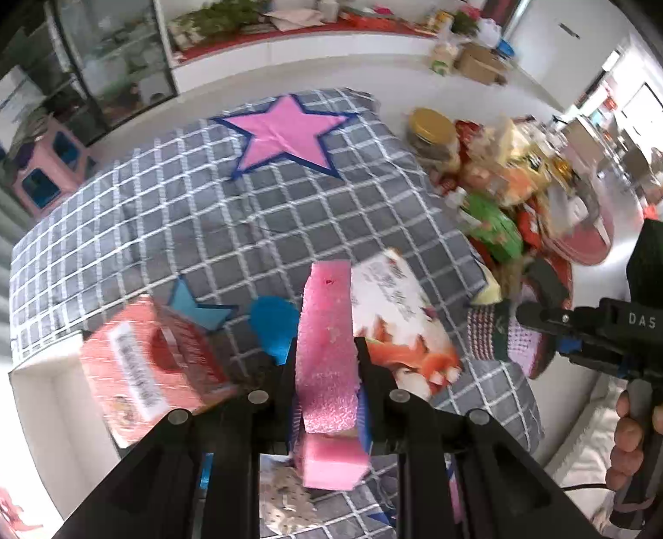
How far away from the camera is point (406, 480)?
4.8 cm

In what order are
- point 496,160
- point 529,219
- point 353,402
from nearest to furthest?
point 353,402 < point 529,219 < point 496,160

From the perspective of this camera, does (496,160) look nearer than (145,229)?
No

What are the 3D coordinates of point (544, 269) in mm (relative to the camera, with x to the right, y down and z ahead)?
(374, -3, 355)

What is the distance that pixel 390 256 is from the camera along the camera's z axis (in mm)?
265

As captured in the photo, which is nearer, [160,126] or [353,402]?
[353,402]

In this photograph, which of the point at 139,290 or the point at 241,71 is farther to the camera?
the point at 241,71

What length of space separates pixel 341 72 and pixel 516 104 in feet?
5.960

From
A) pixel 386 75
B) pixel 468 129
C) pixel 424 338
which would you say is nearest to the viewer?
pixel 424 338

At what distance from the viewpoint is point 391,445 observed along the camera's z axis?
0.216 feet

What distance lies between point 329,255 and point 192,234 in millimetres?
180

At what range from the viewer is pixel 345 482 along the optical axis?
173 mm

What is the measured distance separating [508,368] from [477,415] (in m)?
0.301

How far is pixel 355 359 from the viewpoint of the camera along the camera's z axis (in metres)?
0.089

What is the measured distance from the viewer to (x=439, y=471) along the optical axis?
0.153 feet

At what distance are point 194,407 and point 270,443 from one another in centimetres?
8.7

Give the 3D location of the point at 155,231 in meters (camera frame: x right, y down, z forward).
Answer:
(-0.239, -0.054, 0.303)

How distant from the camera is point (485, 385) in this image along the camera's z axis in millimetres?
285

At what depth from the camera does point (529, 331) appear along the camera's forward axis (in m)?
0.140

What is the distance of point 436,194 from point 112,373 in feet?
1.471

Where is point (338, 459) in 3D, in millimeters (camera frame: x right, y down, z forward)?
(6, 139, 159)

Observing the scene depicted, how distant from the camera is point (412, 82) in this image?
1416 mm

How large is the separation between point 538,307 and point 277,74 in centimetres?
169.8
